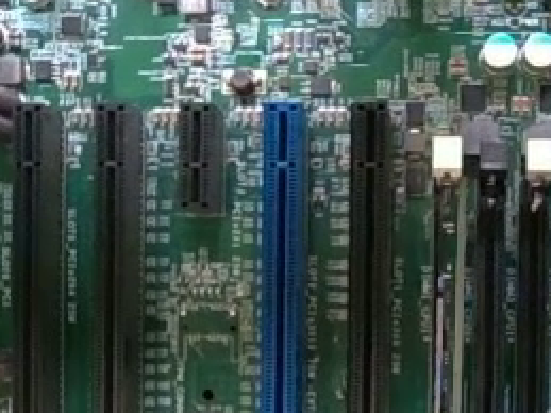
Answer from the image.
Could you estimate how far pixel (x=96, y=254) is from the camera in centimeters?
21 centimeters

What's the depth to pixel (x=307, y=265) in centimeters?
20 centimeters

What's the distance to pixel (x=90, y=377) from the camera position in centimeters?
21 centimeters

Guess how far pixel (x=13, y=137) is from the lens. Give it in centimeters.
21 centimeters

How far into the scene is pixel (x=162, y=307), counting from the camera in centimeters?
21 centimeters

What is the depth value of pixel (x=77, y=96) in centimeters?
22 centimeters

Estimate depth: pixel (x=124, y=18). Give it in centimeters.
22 centimeters

